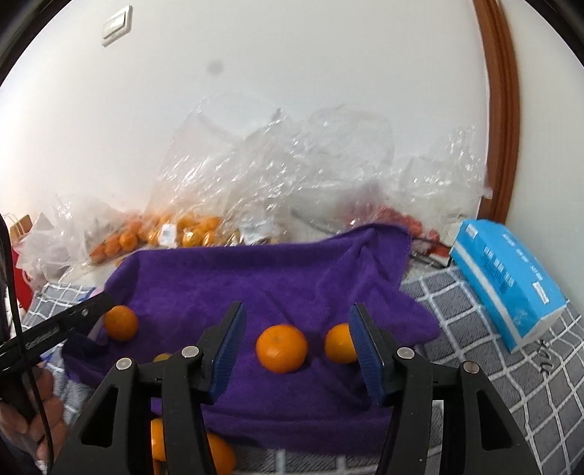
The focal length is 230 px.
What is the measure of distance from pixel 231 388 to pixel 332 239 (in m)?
0.198

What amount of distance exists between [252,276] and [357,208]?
0.503 ft

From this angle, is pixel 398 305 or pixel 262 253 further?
pixel 262 253

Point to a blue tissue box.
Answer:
(509, 281)

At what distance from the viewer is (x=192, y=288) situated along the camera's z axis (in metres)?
0.269

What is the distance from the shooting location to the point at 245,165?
33.6cm

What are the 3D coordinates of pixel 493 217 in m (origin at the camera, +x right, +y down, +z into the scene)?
(0.445, -0.050, 0.375)

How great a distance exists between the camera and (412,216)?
0.324 meters

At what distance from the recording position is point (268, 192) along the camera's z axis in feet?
1.007

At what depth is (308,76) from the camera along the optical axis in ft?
1.042

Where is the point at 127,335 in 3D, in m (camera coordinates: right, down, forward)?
(-0.177, 0.103, 0.189)

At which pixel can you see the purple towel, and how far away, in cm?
(255, 277), 27.4 cm

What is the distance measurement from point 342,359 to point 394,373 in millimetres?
109

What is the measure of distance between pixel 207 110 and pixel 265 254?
27.7 centimetres

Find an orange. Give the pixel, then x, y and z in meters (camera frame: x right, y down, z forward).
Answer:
(281, 348), at (-0.009, 0.083, 0.161)

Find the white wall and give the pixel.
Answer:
(293,57)

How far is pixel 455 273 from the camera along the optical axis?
22.5cm

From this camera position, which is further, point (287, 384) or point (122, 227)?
point (122, 227)

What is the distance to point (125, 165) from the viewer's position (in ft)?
1.279

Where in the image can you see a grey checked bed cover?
[501, 368]

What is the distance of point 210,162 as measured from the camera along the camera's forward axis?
0.343 metres

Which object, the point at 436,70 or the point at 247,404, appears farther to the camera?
the point at 436,70
